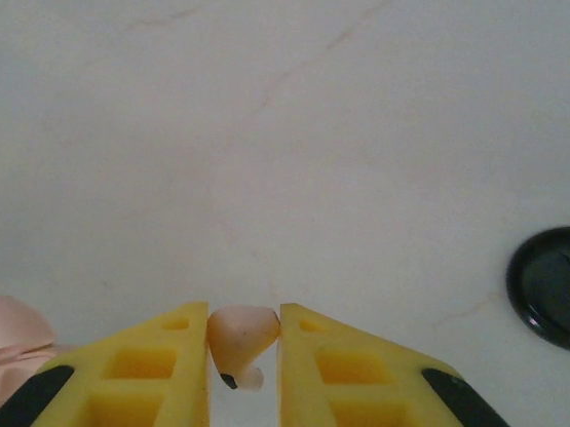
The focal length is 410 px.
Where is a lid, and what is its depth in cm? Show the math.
Position in the image: (540, 267)
Edges: (538, 234), (538, 334)
Apparent size = 334 - 234 = 100 px
Real size ≈ 4.0 cm
Distance = focal length × real size / apparent size = 410 × 4.0 / 100 = 16.4 cm
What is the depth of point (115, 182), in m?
0.302
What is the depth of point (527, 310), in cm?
16.1
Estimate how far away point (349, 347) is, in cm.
7.1
